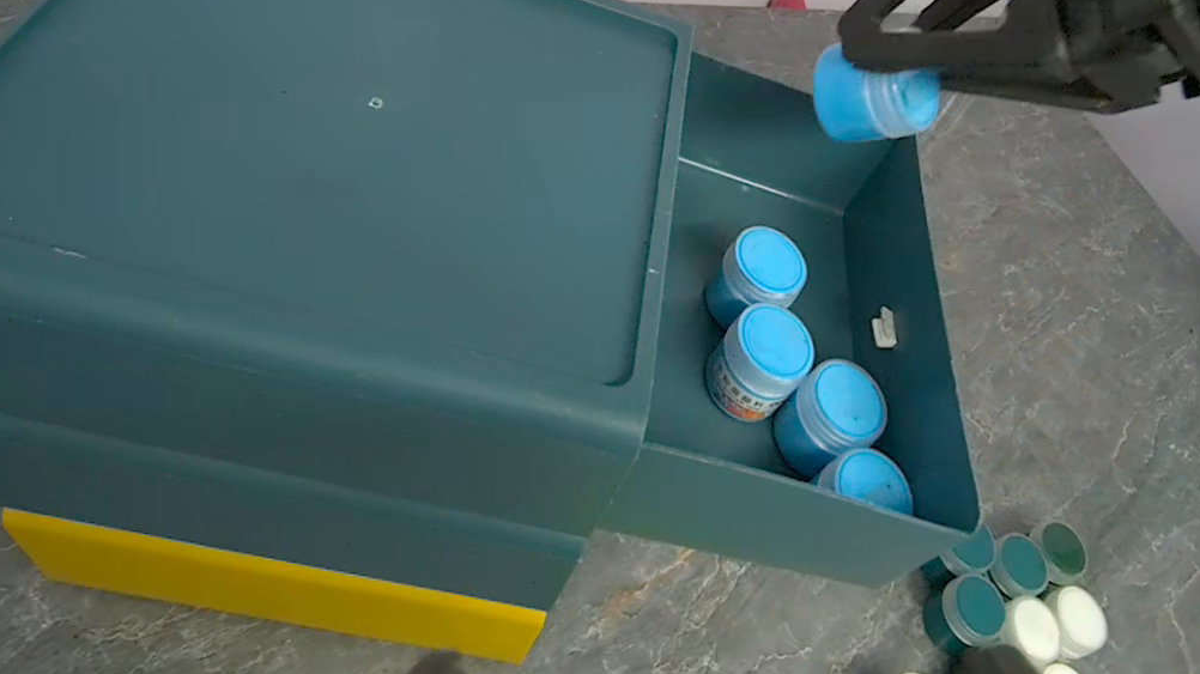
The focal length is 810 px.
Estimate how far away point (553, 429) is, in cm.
22.4
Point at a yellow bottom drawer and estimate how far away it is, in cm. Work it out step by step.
Location: (95, 557)
Opposite edges: (15, 541), (534, 640)
Apparent size = √((534 − 15)² + (640 − 541)²) = 528 px
True size ≈ 20.0 cm
Depth = focal length × true size ÷ apparent size = 810 × 20.0 ÷ 528 = 30.7 cm
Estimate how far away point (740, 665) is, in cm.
41.5
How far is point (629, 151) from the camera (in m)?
0.292
